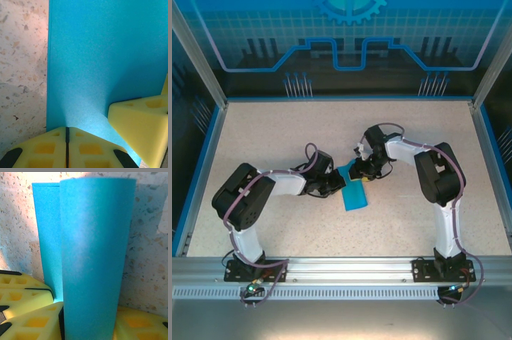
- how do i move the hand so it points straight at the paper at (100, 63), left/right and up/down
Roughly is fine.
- right: 2 centimetres, then up: 4 centimetres
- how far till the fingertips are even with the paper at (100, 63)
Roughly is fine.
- approximately 2 centimetres
